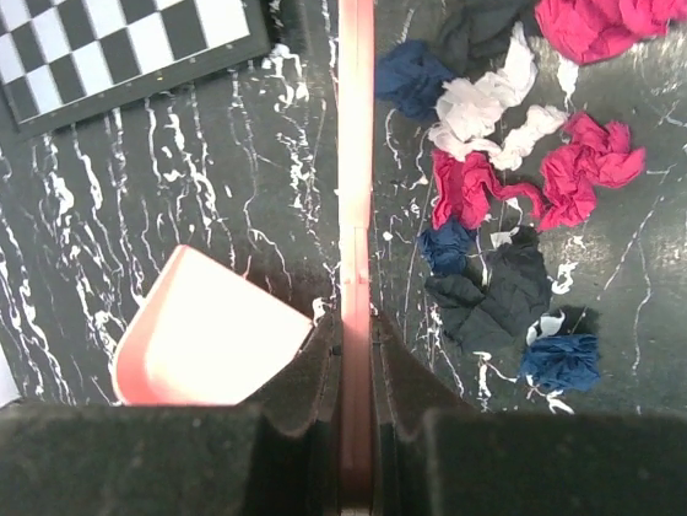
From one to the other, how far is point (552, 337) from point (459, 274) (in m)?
0.073

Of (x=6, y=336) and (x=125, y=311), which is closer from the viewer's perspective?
(x=125, y=311)

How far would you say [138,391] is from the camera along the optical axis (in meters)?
0.386

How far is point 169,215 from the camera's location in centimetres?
44.1

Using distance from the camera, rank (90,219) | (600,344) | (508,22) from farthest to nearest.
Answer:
1. (90,219)
2. (600,344)
3. (508,22)

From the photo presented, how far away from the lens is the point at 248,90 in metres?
0.360

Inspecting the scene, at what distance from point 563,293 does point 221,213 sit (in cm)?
27.4

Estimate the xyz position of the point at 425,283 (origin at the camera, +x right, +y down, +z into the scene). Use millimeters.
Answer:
(56, 17, 330)

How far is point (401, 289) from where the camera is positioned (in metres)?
0.353

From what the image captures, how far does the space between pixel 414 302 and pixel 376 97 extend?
5.74 inches

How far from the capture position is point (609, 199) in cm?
26.9

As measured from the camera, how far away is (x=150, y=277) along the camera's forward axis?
48.2cm

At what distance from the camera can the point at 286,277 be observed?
0.401 metres

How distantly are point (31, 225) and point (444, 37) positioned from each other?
49.9 cm

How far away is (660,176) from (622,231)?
0.036 metres

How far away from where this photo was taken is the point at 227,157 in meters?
0.389

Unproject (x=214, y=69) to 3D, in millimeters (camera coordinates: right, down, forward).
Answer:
(-91, -133, 343)

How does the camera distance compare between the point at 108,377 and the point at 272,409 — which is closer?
the point at 272,409

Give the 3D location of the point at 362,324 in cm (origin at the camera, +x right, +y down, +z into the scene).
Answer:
(0.5, 1.8, 12.7)

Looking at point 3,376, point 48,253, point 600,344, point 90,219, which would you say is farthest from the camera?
point 3,376

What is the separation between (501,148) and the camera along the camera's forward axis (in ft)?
0.943

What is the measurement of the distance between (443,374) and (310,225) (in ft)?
0.496

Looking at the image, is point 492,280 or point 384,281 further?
point 384,281
